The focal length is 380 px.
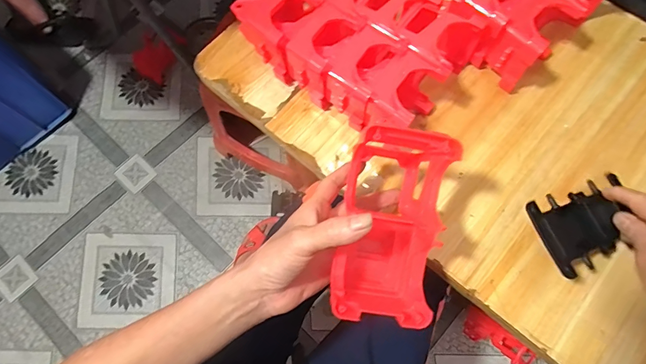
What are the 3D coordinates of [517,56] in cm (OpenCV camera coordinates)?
(20.6, -13.2, 39.7)

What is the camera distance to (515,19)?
39.3 cm

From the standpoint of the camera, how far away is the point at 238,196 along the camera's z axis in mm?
972

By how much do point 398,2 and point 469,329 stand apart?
683 millimetres

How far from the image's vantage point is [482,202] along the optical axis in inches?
15.88

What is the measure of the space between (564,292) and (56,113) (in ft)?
3.868

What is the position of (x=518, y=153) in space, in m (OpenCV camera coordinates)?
(0.218, -0.032, 0.418)

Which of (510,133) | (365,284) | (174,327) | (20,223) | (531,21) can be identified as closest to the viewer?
(174,327)

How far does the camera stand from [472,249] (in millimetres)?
388

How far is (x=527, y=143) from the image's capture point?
16.62 inches

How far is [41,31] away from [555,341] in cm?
134.6

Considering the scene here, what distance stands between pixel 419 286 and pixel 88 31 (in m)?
1.241

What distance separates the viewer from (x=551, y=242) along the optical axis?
0.334 meters

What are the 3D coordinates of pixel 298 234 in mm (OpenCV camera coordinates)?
(-19, 40, 289)

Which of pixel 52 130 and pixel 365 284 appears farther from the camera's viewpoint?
pixel 52 130

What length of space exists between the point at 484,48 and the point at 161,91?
90.7 centimetres

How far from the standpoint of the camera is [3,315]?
873 millimetres

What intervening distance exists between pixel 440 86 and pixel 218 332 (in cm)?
35.5

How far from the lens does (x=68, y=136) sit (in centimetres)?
102.8

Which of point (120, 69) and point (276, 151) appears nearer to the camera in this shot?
point (276, 151)

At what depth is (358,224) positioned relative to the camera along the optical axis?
276mm

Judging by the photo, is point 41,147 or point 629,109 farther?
point 41,147

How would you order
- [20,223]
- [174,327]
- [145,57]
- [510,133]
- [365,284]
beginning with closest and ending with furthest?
[174,327] → [365,284] → [510,133] → [20,223] → [145,57]
